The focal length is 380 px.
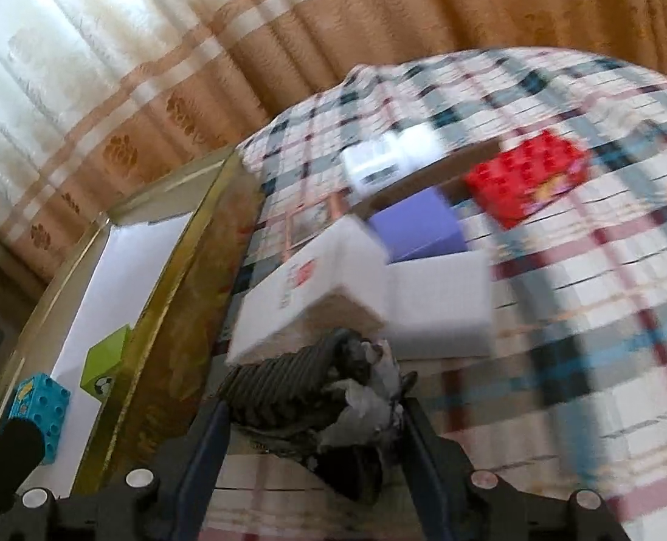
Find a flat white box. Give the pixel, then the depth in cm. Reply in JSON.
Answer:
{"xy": [439, 304], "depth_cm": 12.9}

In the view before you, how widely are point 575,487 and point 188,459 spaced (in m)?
0.112

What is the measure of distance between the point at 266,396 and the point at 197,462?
0.088ft

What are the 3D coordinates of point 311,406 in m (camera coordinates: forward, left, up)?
(0.089, 0.005, -0.034)

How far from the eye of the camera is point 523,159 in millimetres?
166

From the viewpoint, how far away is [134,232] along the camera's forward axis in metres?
0.350

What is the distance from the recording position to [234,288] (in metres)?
0.239

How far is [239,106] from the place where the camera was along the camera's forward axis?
0.578 m

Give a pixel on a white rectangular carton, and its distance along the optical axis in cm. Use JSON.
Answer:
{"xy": [305, 286], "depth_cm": 13.5}

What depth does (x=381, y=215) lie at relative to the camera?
18.6 cm

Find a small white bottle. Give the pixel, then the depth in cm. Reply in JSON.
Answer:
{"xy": [387, 158], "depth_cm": 20.5}

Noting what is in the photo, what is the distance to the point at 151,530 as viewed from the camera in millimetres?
56

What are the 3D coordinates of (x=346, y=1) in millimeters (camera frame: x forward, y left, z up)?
(440, -26, 393)

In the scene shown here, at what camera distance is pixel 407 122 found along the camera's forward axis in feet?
0.898

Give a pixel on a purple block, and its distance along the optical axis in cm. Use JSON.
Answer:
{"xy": [418, 228], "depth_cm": 16.8}

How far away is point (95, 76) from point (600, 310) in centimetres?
83.2

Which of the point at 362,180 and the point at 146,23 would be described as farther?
the point at 146,23

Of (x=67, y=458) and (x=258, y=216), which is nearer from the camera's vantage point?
(x=67, y=458)

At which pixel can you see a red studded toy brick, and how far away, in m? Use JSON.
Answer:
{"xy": [527, 180], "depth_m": 0.157}

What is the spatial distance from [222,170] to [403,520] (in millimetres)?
240

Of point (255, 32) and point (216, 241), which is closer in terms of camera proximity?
point (216, 241)

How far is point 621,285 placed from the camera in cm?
11.7
